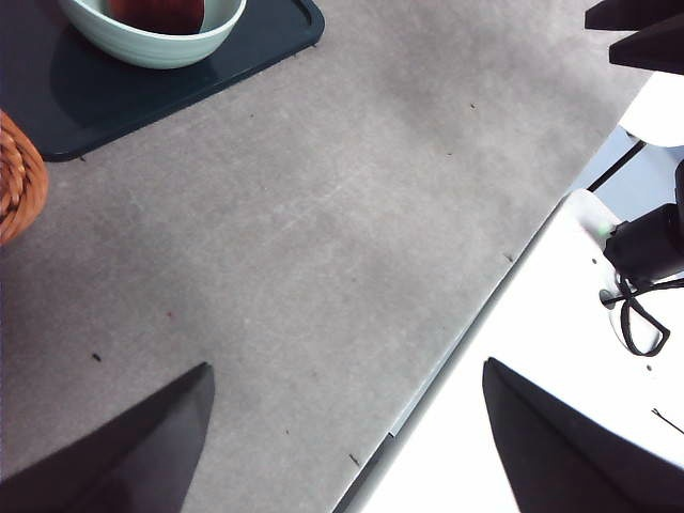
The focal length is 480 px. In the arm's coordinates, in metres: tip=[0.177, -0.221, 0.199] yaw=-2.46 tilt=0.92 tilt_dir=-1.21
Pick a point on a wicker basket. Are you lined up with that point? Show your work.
Wicker basket: pixel (25, 181)
Going straight down, the gripper lands at: (231, 455)
Offset right in the picture ≈ -0.116 m
Offset up in the picture ≈ 0.103 m
Picture right, in the arm's axes = (cos(yaw), sin(yaw)) = (cos(-2.46), sin(-2.46)) = (-0.777, -0.630)
Picture up, in the arm's axes = (-sin(yaw), cos(yaw)) = (0.630, -0.777)
Move = offset right × picture right + offset up × picture up = -0.116 × (-0.777, -0.630) + 0.103 × (0.630, -0.777) = (0.155, -0.007) m
New position = tip + move = (0.177, -0.221) + (0.155, -0.007) = (0.332, -0.228) m
Length of the move = √(0.155² + (-0.007)²) = 0.155 m
Lined up (within 0.02 m)? 0.155 ≥ 0.02, so no
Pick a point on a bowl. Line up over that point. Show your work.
Bowl: pixel (139, 47)
Going straight down, the gripper lands at: (231, 455)
Offset right in the picture ≈ -0.089 m
Offset up in the picture ≈ 0.216 m
Picture right, in the arm's axes = (cos(yaw), sin(yaw)) = (cos(-2.46), sin(-2.46)) = (-0.777, -0.630)
Picture up, in the arm's axes = (-sin(yaw), cos(yaw)) = (0.630, -0.777)
Move = offset right × picture right + offset up × picture up = -0.089 × (-0.777, -0.630) + 0.216 × (0.630, -0.777) = (0.205, -0.112) m
New position = tip + move = (0.177, -0.221) + (0.205, -0.112) = (0.382, -0.333) m
Length of the move = √(0.205² + (-0.112)²) = 0.234 m
Lined up before moving (within 0.02 m)? 0.234 ≥ 0.02, so no
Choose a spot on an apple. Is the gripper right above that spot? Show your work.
Apple: pixel (162, 16)
Going straight down, the gripper lands at: (231, 455)
Offset right in the picture ≈ -0.080 m
Offset up in the picture ≈ 0.252 m
Picture right, in the arm's axes = (cos(yaw), sin(yaw)) = (cos(-2.46), sin(-2.46)) = (-0.777, -0.630)
Picture up, in the arm's axes = (-sin(yaw), cos(yaw)) = (0.630, -0.777)
Move = offset right × picture right + offset up × picture up = -0.080 × (-0.777, -0.630) + 0.252 × (0.630, -0.777) = (0.221, -0.145) m
New position = tip + move = (0.177, -0.221) + (0.221, -0.145) = (0.398, -0.366) m
Length of the move = √(0.221² + (-0.145)²) = 0.264 m
Lined up (within 0.02 m)? 0.264 ≥ 0.02, so no
